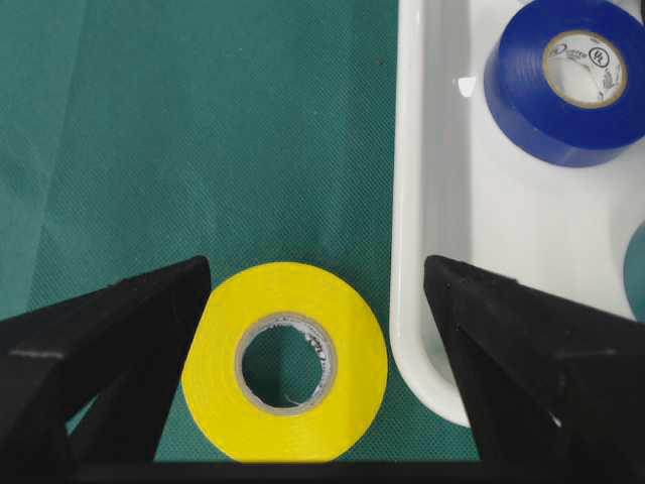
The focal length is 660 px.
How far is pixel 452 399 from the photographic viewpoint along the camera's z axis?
0.694 feet

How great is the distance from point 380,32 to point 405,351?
0.499ft

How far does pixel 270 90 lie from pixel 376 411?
5.56 inches

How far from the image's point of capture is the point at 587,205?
27.8 cm

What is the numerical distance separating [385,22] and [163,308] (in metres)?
0.213

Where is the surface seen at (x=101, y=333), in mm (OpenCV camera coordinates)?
(-33, 12, 99)

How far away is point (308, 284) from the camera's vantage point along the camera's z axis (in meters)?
0.240

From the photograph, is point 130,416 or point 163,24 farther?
point 163,24

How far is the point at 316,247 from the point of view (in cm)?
26.4

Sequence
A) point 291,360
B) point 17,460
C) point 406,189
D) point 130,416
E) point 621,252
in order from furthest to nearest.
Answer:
point 621,252, point 291,360, point 406,189, point 130,416, point 17,460

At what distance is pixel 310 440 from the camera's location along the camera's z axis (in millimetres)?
225

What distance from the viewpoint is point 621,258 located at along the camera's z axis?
0.898 ft

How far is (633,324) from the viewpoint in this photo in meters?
0.099

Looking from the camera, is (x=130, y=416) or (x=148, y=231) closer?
(x=130, y=416)

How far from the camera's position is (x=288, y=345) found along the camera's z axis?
0.253 metres

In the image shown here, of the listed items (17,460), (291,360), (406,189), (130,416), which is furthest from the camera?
(291,360)

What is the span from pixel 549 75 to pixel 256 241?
0.457 feet

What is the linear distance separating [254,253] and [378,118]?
0.263ft

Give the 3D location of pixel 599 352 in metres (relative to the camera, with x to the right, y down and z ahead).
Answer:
(0.038, 0.014, 0.088)

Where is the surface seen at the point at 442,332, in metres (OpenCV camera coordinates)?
(0.027, 0.018, 0.144)

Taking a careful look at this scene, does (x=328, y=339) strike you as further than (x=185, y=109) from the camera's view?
No

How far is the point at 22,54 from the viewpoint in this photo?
0.897ft

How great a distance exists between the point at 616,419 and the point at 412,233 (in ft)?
0.487
